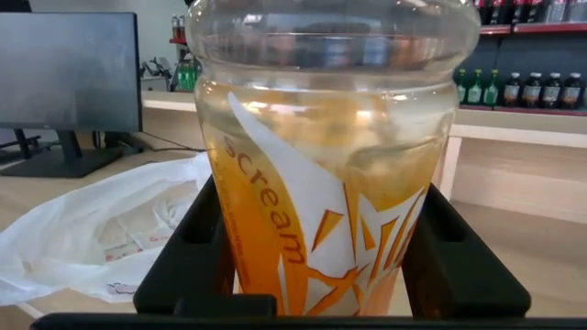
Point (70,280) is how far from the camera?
I'd say 382 mm.
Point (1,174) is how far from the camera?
I'd say 759 mm.
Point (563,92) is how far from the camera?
I'd say 1646 mm.
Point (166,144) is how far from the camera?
I'd say 908 mm.
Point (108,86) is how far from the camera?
I'd say 704 mm.
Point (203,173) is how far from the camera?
I'd say 452 mm.
